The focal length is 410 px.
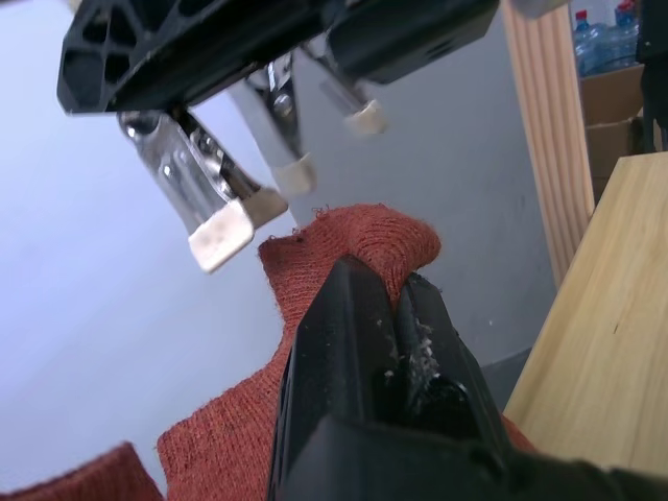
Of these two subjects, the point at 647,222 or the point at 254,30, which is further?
the point at 647,222

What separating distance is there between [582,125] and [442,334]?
357 millimetres

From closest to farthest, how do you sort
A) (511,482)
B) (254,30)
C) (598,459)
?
(511,482) < (254,30) < (598,459)

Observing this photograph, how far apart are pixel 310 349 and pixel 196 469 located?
1.90 inches

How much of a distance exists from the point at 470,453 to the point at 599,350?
23.7 cm

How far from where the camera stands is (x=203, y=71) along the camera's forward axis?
8.9 cm

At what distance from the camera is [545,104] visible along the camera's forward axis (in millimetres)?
337

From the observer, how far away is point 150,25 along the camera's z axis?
0.256 feet

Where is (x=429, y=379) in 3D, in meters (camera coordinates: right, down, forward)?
(0.014, 0.019, 0.061)

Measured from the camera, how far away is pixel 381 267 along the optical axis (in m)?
0.085

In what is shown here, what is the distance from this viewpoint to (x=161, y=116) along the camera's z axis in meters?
0.103

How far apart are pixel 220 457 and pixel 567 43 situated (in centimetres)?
35.4

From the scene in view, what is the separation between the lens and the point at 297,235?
11.8cm

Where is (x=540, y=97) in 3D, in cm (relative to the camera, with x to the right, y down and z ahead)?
(17.1, -12.5, 33.6)

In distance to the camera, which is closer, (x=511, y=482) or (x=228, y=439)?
(x=511, y=482)

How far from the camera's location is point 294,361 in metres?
0.066

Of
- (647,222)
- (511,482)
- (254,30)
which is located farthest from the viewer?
(647,222)

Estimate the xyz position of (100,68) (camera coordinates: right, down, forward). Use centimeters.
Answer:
(-5.1, -4.0, 8.9)

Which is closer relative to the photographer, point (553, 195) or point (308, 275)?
point (308, 275)

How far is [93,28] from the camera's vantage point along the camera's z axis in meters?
0.085

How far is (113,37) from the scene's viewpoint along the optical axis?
82 mm

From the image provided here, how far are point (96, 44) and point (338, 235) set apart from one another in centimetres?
6.8

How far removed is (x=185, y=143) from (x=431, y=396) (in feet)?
0.279
